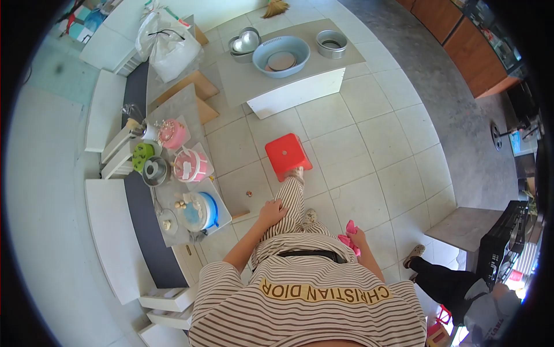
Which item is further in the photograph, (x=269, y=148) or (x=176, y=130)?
(x=269, y=148)

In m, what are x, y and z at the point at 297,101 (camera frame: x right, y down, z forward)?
(0.148, -0.589, 1.243)

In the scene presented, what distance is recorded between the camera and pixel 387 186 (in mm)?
1204

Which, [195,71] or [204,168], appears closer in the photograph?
[204,168]

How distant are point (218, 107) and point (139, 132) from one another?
77.3 centimetres

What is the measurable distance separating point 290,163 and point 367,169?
23.80 inches

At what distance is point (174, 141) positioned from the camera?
0.919 meters

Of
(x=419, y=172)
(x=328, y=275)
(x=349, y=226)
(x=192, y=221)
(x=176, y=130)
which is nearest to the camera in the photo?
(x=328, y=275)

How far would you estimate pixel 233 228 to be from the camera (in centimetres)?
139.3

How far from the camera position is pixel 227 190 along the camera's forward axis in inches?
55.37

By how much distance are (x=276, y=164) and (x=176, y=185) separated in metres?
0.645

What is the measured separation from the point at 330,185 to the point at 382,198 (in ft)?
1.457

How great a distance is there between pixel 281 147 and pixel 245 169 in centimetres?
42.0

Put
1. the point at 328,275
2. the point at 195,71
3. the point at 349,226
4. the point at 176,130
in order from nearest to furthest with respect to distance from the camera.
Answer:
the point at 328,275 → the point at 349,226 → the point at 176,130 → the point at 195,71

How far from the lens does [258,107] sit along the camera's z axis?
1.166 meters

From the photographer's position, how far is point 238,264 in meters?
0.406

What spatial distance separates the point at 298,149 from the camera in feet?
3.595

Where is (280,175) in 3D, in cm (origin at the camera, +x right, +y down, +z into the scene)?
(2.0, -2.6, 116.6)

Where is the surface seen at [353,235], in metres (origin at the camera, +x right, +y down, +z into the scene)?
(0.293, 0.216, 0.620)

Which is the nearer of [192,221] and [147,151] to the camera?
[192,221]

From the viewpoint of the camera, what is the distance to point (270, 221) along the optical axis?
52.9cm

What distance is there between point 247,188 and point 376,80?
145.6cm

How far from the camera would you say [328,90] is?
1.207 m
